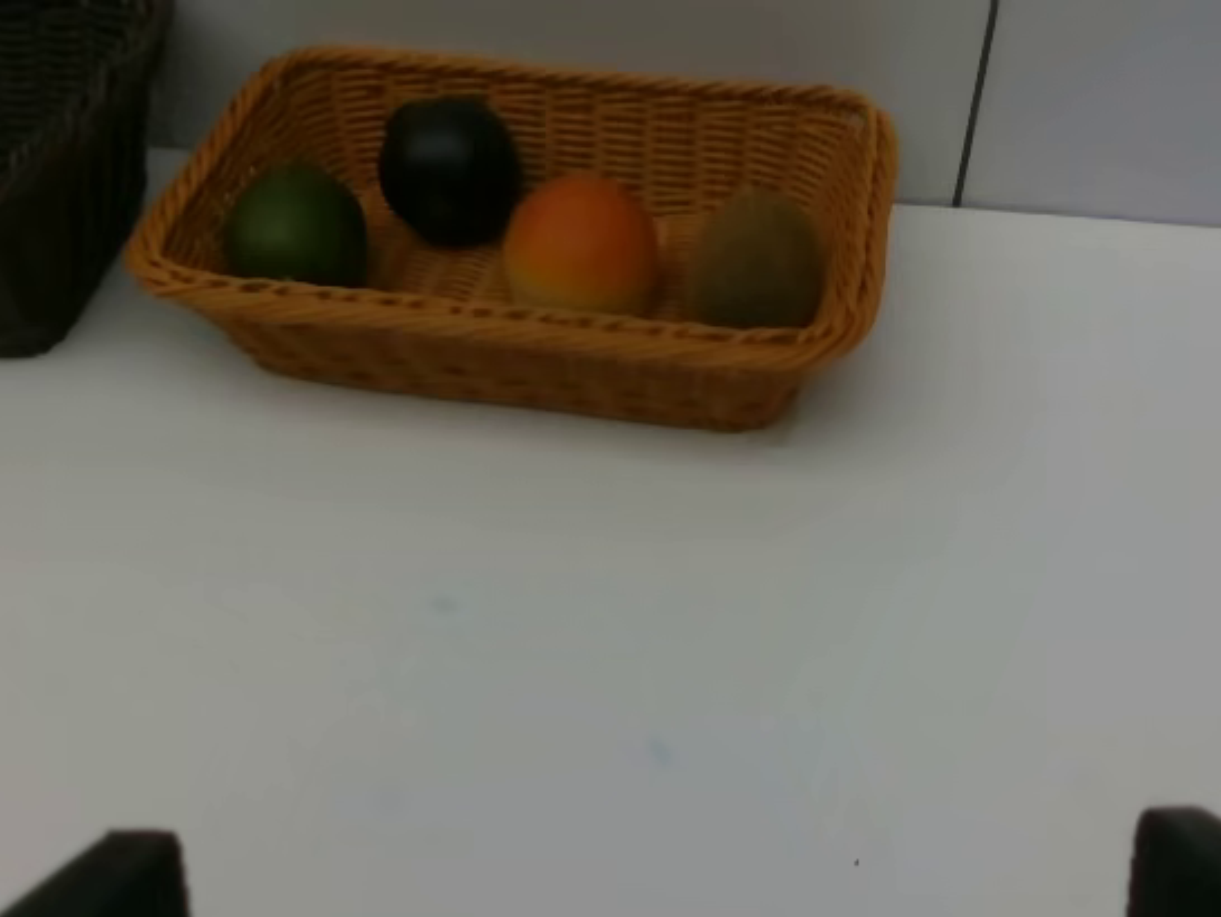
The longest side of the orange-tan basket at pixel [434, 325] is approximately 29.5 cm.
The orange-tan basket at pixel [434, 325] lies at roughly 50.6 cm from the camera.
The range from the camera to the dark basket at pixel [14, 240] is 54.3 cm.
